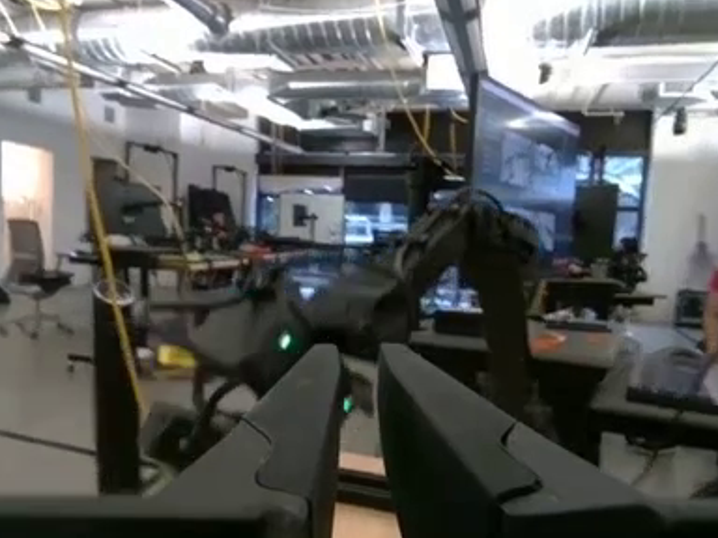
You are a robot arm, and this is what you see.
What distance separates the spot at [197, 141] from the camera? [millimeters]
Around 5663 mm
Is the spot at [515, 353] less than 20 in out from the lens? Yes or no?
No
